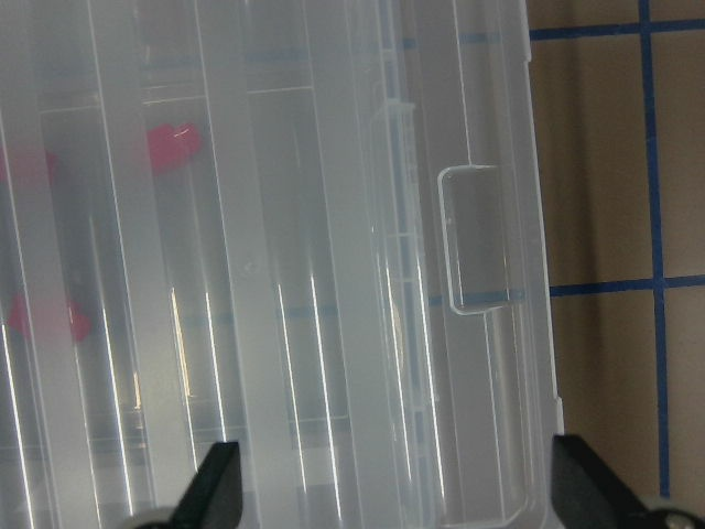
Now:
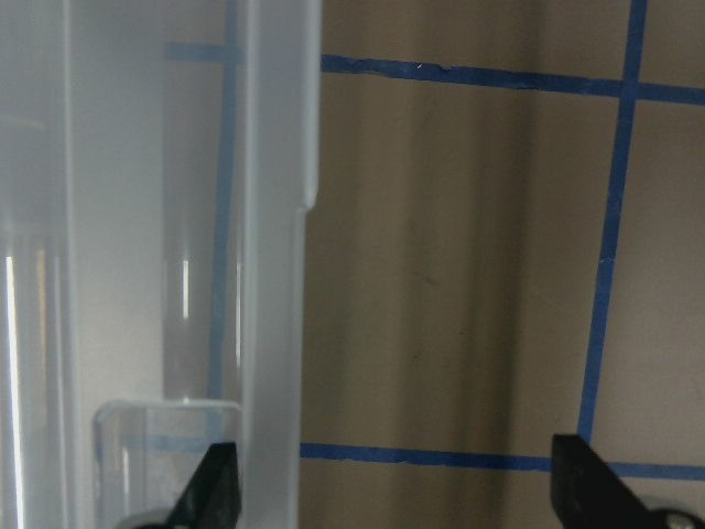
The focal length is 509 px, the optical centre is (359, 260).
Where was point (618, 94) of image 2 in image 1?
[638, 31]
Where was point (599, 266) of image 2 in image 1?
[647, 144]
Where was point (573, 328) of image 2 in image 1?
[637, 188]
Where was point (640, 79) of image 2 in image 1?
[651, 19]
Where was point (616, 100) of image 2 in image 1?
[637, 35]
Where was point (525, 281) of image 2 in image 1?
[600, 161]
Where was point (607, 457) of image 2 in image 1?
[676, 275]
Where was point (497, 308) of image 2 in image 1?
[584, 182]
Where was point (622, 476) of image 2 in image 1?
[689, 287]
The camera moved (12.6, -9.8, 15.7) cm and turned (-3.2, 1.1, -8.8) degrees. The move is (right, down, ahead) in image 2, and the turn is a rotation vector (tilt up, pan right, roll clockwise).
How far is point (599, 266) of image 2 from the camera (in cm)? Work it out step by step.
Match in image 1: (647, 144)
Lens distortion: small
Corrected for the turn = (647, 144) rotated by (3.2, -1.1, 8.8) degrees = (654, 160)
Shift in y = 160 − 266 = -106 px
Pixels from centre = 160 − 260 = -100 px
Depth = (focal length × move down − pixels from centre × move ahead) ÷ shift = (509 × (-9.8) − (-100) × 15.7) ÷ (-106) = (-4988.2 − (-1570)) ÷ (-106) = -3418.2 ÷ (-106) = 32.2 cm
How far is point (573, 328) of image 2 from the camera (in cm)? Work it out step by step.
Match in image 1: (637, 188)
Lens distortion: small
Corrected for the turn = (637, 188) rotated by (3.2, -1.1, 8.8) degrees = (636, 202)
Shift in y = 202 − 328 = -126 px
Pixels from centre = 202 − 260 = -58 px
Depth = (focal length × move down − pixels from centre × move ahead) ÷ shift = (509 × (-9.8) − (-58) × 15.7) ÷ (-126) = (-4988.2 − (-910.6)) ÷ (-126) = -4077.6 ÷ (-126) = 32.4 cm
